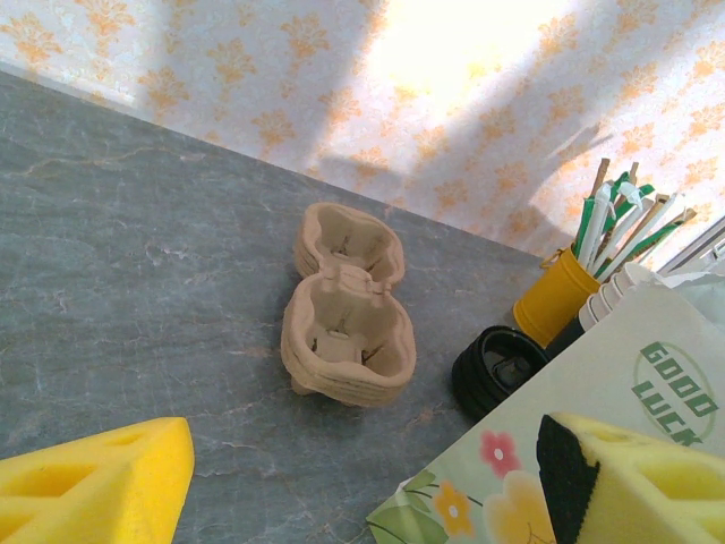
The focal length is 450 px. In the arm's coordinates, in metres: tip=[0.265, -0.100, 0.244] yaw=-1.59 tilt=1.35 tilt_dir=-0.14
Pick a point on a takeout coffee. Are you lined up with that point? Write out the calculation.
Takeout coffee: at (497, 368)
Where the gripper would land if lowered straight down: below the picture
Offset right in the picture ≈ 0.231 m
Offset up in the picture ≈ 0.219 m
Picture right, in the arm's axes = (cos(yaw), sin(yaw)) = (cos(-1.59), sin(-1.59)) = (-0.019, -1.000)
Picture up, in the arm's axes = (-sin(yaw), cos(yaw)) = (1.000, -0.019)
Move = offset right × picture right + offset up × picture up = 0.231 × (-0.019, -1.000) + 0.219 × (1.000, -0.019) = (0.215, -0.235) m
Target = tip + move = (0.265, -0.100) + (0.215, -0.235) = (0.480, -0.335) m
Length of the move = √(0.215² + (-0.235)²) = 0.319 m
Lined up (within 0.02 m)? 0.319 ≥ 0.02, so no
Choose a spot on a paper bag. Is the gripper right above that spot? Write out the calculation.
Paper bag: at (589, 373)
Where the gripper would land if lowered straight down: below the picture
Offset right in the picture ≈ 0.111 m
Offset up in the picture ≈ 0.064 m
Picture right, in the arm's axes = (cos(yaw), sin(yaw)) = (cos(-1.59), sin(-1.59)) = (-0.019, -1.000)
Picture up, in the arm's axes = (-sin(yaw), cos(yaw)) = (1.000, -0.019)
Move = offset right × picture right + offset up × picture up = 0.111 × (-0.019, -1.000) + 0.064 × (1.000, -0.019) = (0.062, -0.112) m
Target = tip + move = (0.265, -0.100) + (0.062, -0.112) = (0.327, -0.212) m
Length of the move = √(0.062² + (-0.112)²) = 0.128 m
Lined up (within 0.02 m)? 0.128 ≥ 0.02, so no
